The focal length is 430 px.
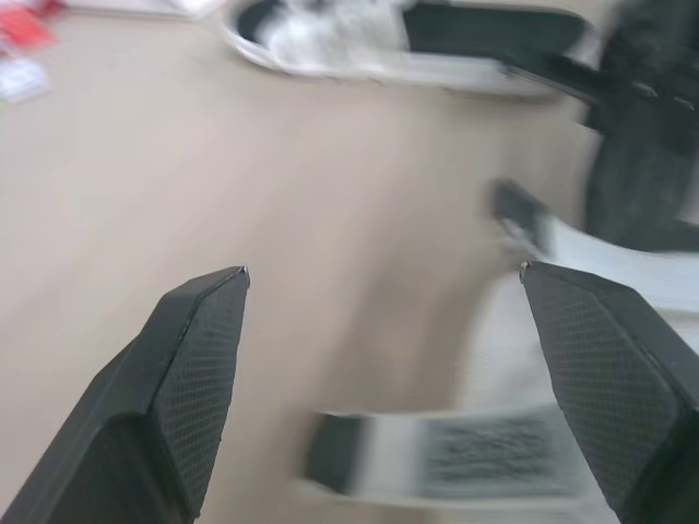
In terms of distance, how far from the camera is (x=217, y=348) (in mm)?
79

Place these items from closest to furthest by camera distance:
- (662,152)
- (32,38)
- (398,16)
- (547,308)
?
(547,308) < (662,152) < (398,16) < (32,38)

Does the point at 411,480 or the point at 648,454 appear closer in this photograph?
the point at 648,454

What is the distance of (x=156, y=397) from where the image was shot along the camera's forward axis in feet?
0.19

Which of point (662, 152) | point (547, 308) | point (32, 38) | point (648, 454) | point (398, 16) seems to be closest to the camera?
point (648, 454)

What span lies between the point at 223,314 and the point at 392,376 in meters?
0.10

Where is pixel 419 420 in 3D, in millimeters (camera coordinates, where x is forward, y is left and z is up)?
(125, -20, -47)

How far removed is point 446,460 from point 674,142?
14.0 cm

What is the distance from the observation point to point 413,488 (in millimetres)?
112

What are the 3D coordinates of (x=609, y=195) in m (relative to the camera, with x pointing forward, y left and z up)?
(0.165, -0.099, 0.025)

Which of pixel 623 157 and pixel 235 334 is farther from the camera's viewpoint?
pixel 623 157

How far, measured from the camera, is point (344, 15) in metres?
0.29

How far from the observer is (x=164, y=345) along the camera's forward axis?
0.06 meters

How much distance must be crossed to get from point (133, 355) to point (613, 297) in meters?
0.08

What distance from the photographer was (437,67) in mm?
296

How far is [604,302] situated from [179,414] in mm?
70

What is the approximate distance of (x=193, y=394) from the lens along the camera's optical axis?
0.221 feet

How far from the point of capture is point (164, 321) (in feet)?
0.23

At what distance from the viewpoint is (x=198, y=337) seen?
70 mm

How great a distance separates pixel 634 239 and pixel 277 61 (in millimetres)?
273

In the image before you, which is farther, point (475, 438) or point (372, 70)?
point (372, 70)

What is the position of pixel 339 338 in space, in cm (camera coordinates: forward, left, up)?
(18.8, 0.6, -3.4)
